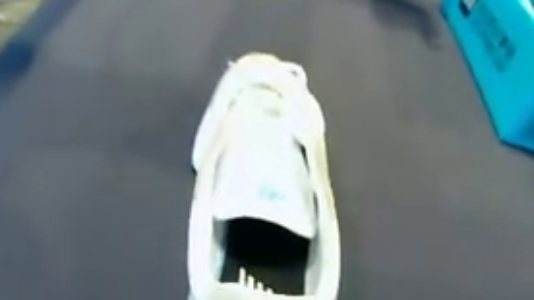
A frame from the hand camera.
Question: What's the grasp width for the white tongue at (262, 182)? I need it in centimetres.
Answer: approx. 5.4 cm

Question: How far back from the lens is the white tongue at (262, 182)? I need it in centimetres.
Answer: approx. 23.3 cm

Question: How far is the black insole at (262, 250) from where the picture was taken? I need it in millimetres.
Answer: approx. 273 mm

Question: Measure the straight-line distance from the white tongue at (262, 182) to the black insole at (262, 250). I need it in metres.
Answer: approx. 0.060 m

